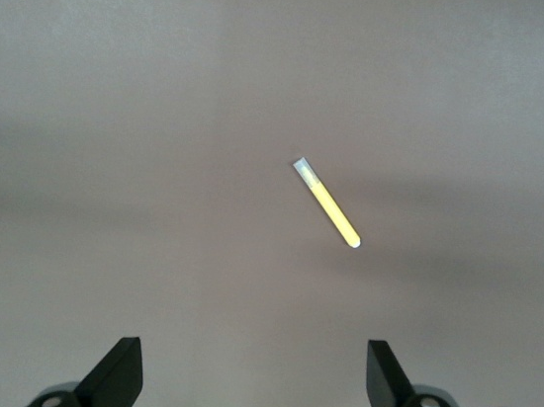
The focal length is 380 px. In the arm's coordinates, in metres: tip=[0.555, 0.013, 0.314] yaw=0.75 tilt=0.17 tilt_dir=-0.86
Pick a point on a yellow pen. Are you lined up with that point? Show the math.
Yellow pen: pixel (328, 203)
Where the gripper would land: (273, 186)
Error right in the picture ≈ 0.069 m
Error up in the picture ≈ -0.022 m
Picture right, in the arm's axes = (cos(yaw), sin(yaw)) = (cos(0.75), sin(0.75)) = (0.732, 0.682)
Picture up, in the arm's axes = (-sin(yaw), cos(yaw)) = (-0.682, 0.732)
Move = error right * picture right + error up * picture up = 0.069 * (0.732, 0.682) + (-0.022) * (-0.682, 0.732) = (0.066, 0.031) m
New position = tip + move = (0.555, 0.013) + (0.066, 0.031) = (0.621, 0.044) m
Length of the move = sqrt(0.066^2 + 0.031^2) = 0.073 m
Lined up (within 0.02 m)? 0.073 >= 0.02, so no
